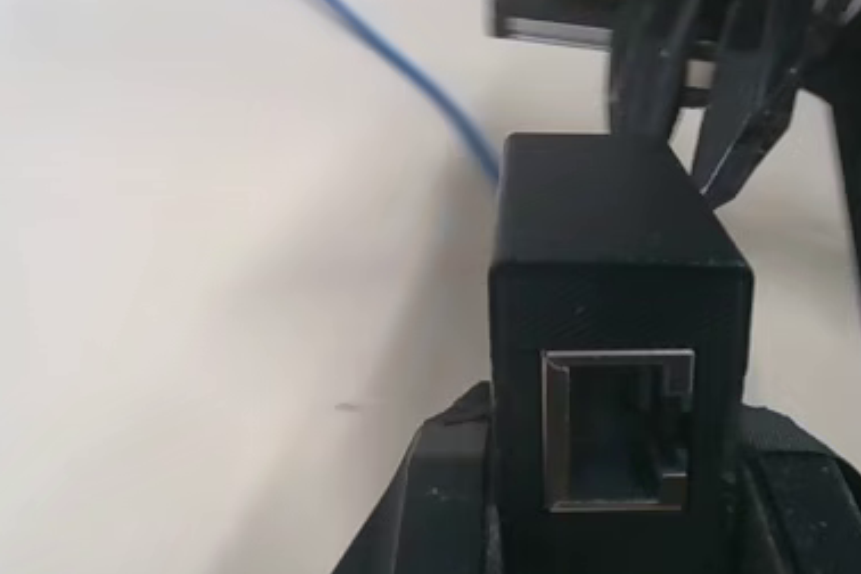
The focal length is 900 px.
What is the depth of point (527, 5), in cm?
23.2
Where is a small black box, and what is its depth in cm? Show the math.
Position in the image: (613, 452)
Endpoints: (495, 474), (732, 474)
Apparent size = 732 - 495 = 237 px
Actual size ≈ 1.9 cm
Distance = focal length × actual size / apparent size = 900 × 1.9 / 237 = 7.2 cm
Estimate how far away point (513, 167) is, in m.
0.096
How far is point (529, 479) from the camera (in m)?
0.073
